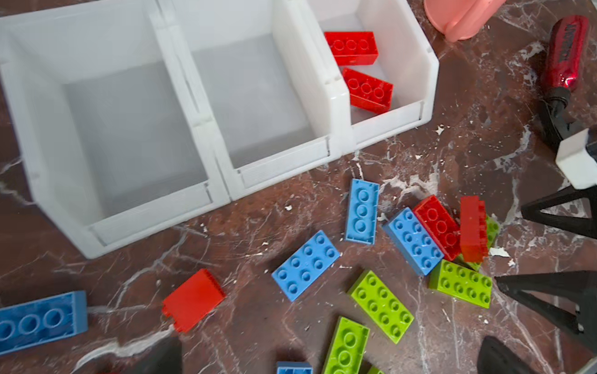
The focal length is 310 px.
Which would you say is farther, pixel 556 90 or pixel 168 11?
pixel 556 90

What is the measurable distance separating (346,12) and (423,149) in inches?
7.65

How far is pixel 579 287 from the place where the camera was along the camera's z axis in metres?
0.199

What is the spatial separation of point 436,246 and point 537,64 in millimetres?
337

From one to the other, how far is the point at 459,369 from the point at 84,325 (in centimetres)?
36.2

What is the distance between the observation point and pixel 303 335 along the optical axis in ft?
1.003

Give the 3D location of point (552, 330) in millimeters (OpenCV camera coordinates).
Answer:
(304, 160, 337)

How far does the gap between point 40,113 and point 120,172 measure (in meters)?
0.075

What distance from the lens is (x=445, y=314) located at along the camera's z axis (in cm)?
32.7

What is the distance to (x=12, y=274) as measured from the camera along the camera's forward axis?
0.291m

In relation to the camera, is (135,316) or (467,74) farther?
(467,74)

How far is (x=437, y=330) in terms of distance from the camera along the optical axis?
0.322 m

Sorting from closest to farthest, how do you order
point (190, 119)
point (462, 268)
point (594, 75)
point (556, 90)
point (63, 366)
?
point (190, 119) < point (63, 366) < point (462, 268) < point (556, 90) < point (594, 75)

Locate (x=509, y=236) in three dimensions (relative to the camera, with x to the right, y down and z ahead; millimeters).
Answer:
(266, 58, 359)

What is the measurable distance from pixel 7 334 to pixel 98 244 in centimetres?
9.2

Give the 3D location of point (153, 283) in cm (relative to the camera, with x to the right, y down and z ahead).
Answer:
(-13.2, 8.3, 30.1)

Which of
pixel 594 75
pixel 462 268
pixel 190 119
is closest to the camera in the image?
pixel 190 119

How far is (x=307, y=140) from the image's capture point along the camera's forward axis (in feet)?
1.143

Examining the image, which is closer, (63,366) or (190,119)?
(190,119)

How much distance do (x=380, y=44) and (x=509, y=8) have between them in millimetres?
264

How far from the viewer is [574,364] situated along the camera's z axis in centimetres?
33.1

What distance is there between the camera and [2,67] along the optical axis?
0.250 meters

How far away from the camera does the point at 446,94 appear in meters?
0.393
